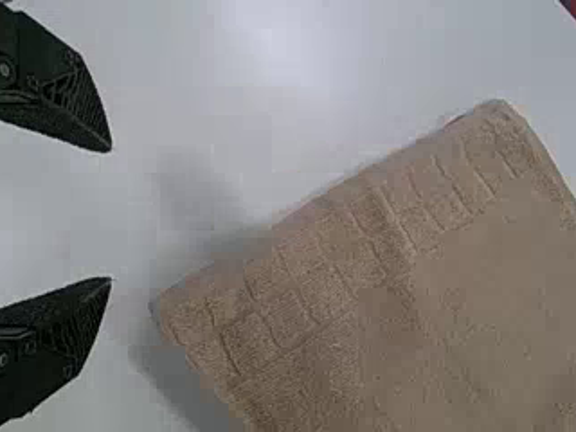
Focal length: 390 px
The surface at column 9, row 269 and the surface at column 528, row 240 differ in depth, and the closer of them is the surface at column 9, row 269.
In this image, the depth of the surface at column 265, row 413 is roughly 243 millimetres.
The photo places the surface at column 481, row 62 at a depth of 362 millimetres.
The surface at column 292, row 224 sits 273 millimetres from the camera.
